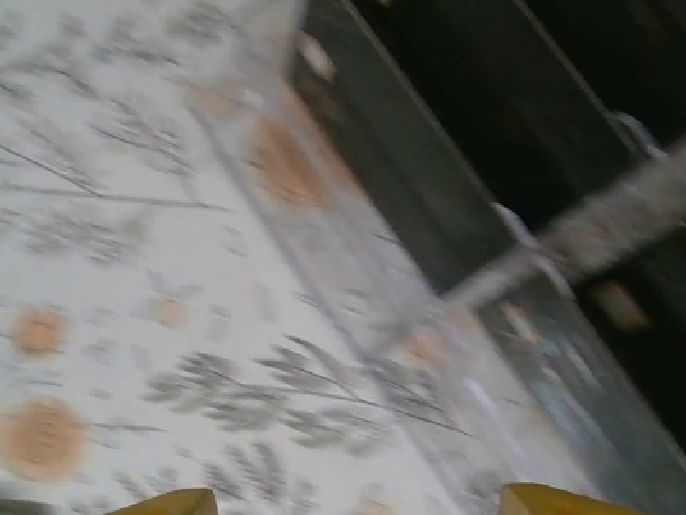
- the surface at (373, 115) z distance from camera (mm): 171
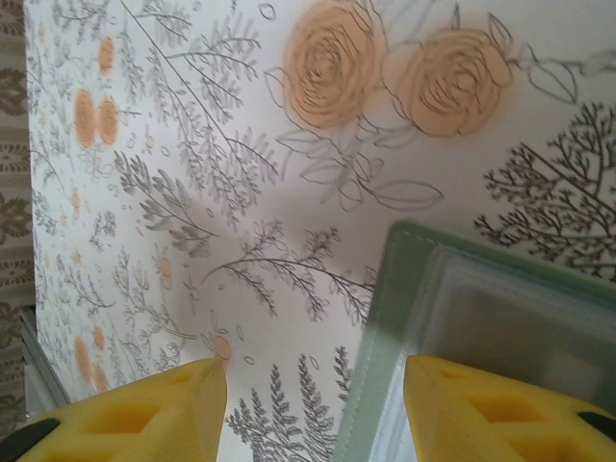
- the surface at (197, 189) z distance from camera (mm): 174
